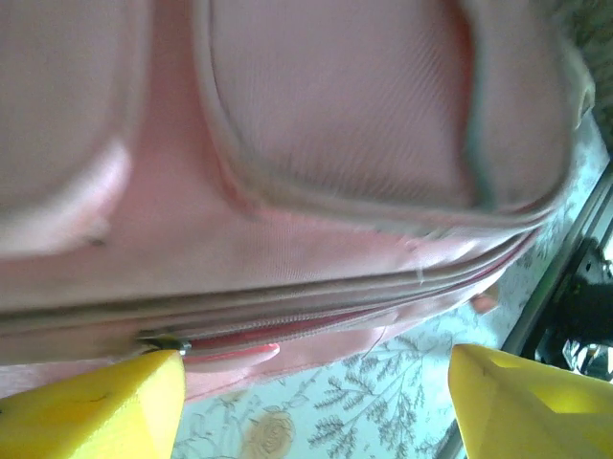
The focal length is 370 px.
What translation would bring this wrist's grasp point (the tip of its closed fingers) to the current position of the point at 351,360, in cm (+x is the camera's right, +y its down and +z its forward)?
(2.5, 5.0, 14.5)

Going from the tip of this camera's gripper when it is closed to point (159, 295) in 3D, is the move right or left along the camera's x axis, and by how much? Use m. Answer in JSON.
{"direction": "left", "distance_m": 0.043}

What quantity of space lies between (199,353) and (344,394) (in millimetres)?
146

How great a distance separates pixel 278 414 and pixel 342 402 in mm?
45

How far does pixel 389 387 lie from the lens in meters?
0.252

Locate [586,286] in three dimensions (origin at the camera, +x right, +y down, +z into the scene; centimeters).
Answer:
(28.0, 5.7, 37.3)

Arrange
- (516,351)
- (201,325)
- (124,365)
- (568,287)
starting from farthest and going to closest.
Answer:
(568,287), (516,351), (201,325), (124,365)

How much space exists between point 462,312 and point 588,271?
0.685ft

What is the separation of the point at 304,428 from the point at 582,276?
351 mm

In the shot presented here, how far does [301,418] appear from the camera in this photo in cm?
21.5

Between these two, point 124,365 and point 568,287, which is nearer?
point 124,365

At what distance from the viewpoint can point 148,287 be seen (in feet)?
0.327

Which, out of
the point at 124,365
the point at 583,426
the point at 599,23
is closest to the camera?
the point at 583,426

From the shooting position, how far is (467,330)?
0.303 metres

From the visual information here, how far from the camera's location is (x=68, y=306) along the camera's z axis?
0.310ft

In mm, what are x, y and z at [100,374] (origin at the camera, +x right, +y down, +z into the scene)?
(-44, 31, 78)

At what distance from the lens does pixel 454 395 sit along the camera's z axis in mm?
92

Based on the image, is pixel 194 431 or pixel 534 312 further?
pixel 534 312

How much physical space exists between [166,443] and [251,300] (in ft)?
0.134

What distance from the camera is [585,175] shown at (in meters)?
0.462

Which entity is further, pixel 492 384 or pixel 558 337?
pixel 558 337

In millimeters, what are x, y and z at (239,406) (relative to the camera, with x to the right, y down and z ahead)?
(-37, 94, 197)

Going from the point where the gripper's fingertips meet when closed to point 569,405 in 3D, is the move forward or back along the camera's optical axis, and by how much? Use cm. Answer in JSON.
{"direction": "back", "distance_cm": 2.2}

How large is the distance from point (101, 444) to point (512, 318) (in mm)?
358

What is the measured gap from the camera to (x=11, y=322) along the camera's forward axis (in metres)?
0.091

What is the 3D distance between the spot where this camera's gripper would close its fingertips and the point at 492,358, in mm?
41

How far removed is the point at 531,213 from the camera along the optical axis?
128 millimetres
